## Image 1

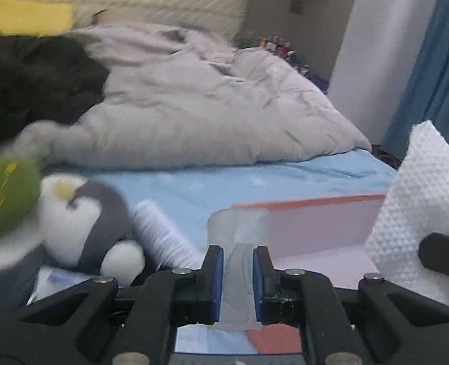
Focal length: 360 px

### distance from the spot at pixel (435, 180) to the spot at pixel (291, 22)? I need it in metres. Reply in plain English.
In the real scene, the spot at pixel (435, 180) and the spot at pixel (291, 22) are separated by 2.20m, point to point.

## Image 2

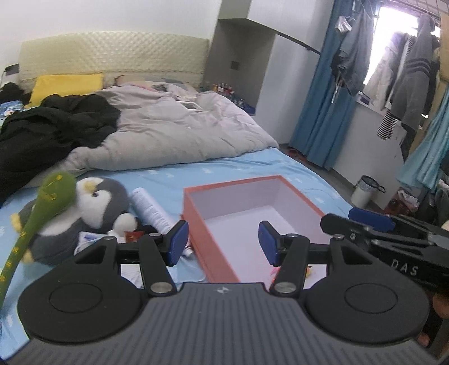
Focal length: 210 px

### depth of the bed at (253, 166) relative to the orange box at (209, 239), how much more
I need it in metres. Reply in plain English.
The camera's distance to the bed at (253, 166) is greater than its distance to the orange box at (209, 239) by 0.49m.

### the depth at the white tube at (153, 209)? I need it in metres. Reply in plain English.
From the viewpoint of this photo, the white tube at (153, 209) is 0.49m away.

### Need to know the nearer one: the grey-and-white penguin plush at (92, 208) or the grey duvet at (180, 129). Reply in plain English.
The nearer to the camera, of the grey-and-white penguin plush at (92, 208) and the grey duvet at (180, 129), is the grey-and-white penguin plush.

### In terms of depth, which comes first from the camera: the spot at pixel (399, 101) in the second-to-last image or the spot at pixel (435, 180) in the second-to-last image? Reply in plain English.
When the spot at pixel (399, 101) in the second-to-last image and the spot at pixel (435, 180) in the second-to-last image are compared by distance to the camera, the closer is the spot at pixel (435, 180) in the second-to-last image.

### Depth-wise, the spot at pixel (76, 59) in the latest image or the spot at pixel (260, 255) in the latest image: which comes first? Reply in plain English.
Looking at the spot at pixel (76, 59) in the latest image and the spot at pixel (260, 255) in the latest image, what sits nearer the lens is the spot at pixel (260, 255) in the latest image.

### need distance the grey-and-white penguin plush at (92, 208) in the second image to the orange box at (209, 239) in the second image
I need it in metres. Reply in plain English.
Between the grey-and-white penguin plush at (92, 208) in the second image and the orange box at (209, 239) in the second image, the distance is 0.26m.

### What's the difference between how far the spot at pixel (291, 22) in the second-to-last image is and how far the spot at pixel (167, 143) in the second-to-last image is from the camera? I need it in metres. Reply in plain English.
The spot at pixel (291, 22) in the second-to-last image is more remote from the camera than the spot at pixel (167, 143) in the second-to-last image by 1.40m.

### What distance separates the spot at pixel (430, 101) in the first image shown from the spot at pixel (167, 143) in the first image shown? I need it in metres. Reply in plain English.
The vector from the spot at pixel (430, 101) in the first image shown to the spot at pixel (167, 143) in the first image shown has a length of 2.12m.

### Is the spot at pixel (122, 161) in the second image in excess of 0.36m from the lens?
Yes

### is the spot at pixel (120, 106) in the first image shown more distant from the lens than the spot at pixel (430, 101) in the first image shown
No

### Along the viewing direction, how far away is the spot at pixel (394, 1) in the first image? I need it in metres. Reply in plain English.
Looking through the camera, the spot at pixel (394, 1) in the first image is about 1.76m away.

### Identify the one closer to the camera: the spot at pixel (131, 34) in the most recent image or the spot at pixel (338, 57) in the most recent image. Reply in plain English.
Comparing how far the spot at pixel (131, 34) in the most recent image and the spot at pixel (338, 57) in the most recent image are from the camera, the nearer is the spot at pixel (338, 57) in the most recent image.

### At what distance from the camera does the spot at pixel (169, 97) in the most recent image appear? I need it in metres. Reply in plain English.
The camera is separated from the spot at pixel (169, 97) in the most recent image by 1.12m.

